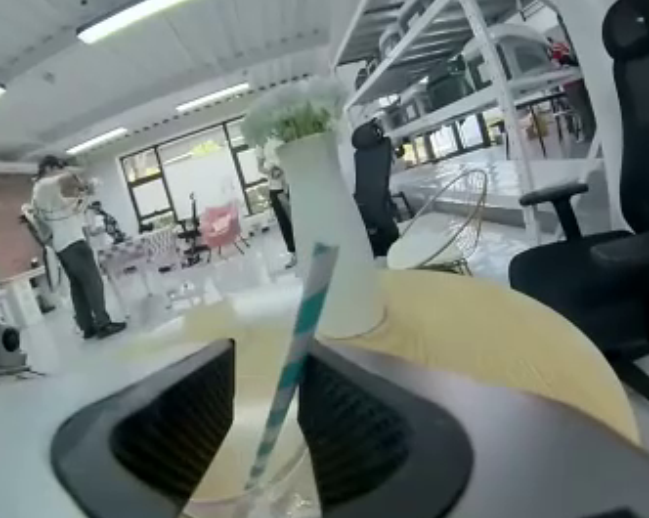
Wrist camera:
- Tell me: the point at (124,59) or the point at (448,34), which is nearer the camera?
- the point at (448,34)
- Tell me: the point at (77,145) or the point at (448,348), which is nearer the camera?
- the point at (448,348)
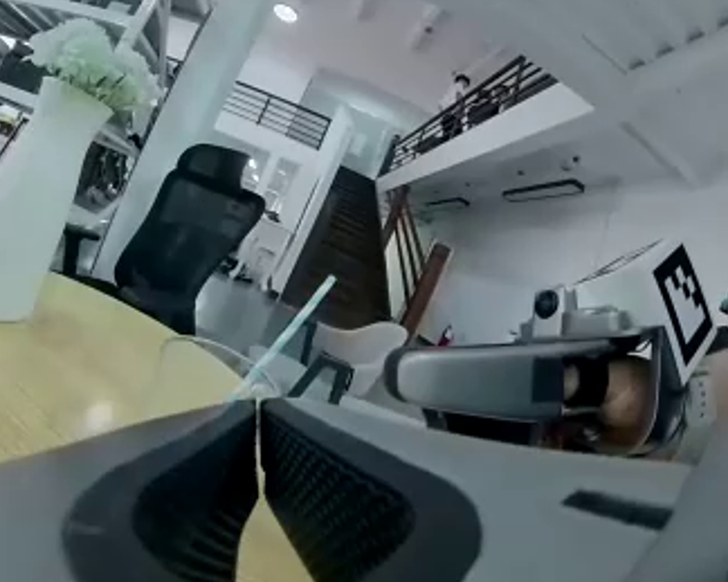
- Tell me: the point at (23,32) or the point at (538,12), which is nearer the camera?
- the point at (23,32)
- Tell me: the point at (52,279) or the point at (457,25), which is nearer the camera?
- the point at (52,279)
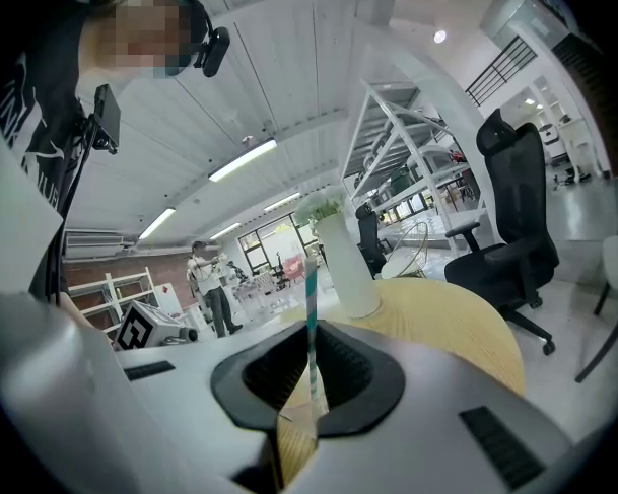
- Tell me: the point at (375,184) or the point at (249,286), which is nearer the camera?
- the point at (375,184)
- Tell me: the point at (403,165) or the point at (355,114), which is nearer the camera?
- the point at (403,165)
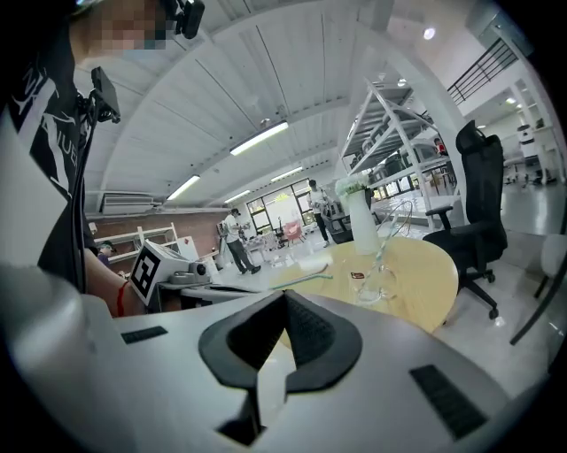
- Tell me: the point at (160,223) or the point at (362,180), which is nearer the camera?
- the point at (362,180)
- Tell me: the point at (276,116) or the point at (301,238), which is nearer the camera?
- the point at (276,116)
